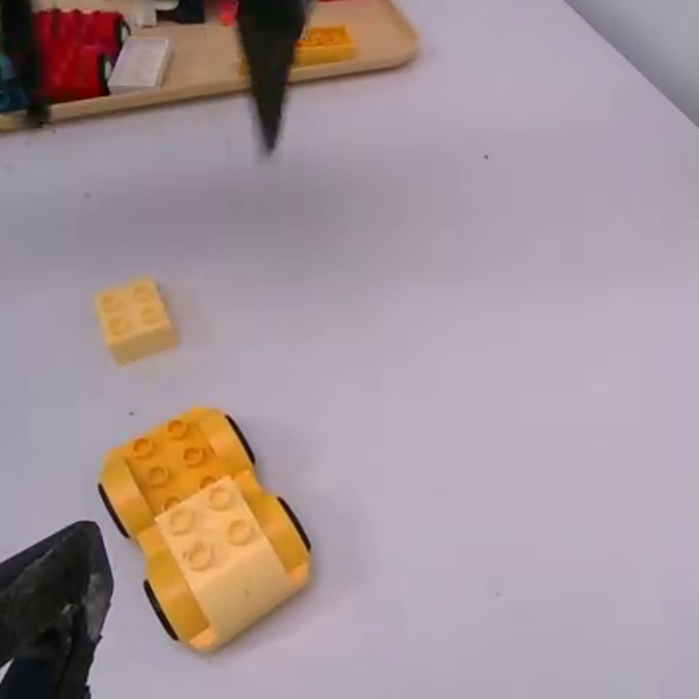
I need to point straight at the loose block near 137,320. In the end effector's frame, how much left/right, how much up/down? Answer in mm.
left by 139 millimeters, down by 61 millimeters
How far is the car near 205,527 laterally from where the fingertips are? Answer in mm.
left by 78 millimeters
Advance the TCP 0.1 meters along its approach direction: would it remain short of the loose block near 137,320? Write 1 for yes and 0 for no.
1
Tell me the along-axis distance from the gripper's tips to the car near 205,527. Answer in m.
0.106 meters
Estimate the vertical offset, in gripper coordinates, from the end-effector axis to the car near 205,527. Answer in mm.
down by 97 millimeters
